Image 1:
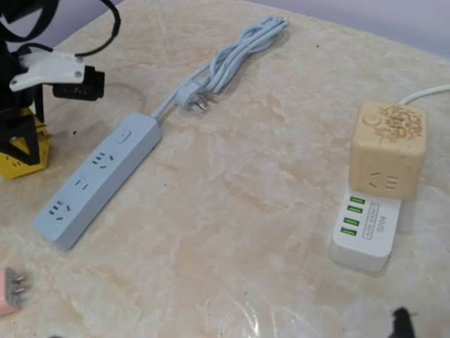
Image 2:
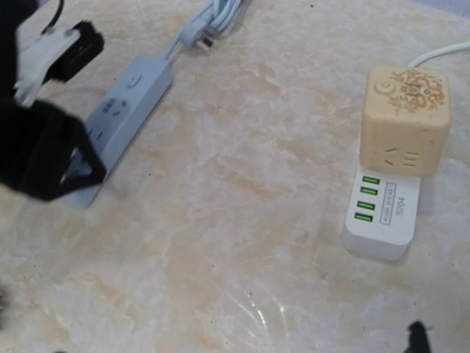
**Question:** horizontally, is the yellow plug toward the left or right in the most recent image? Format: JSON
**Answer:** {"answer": "right"}

